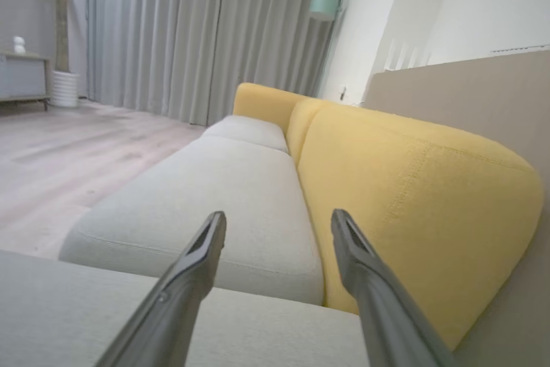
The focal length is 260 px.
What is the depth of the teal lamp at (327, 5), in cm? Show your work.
Actual size ≈ 27.0 cm
Edge pixels: (310, 2), (337, 8)
Size in pixels = sqrt((337 - 310)^2 + (8 - 2)^2) = 28 px
Distance from the camera = focal length * actual size / size in pixels = 260 * 27.0 / 28 = 250.7 cm
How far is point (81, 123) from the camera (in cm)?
230.8
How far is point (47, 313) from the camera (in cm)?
29.2
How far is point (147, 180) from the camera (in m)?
0.736
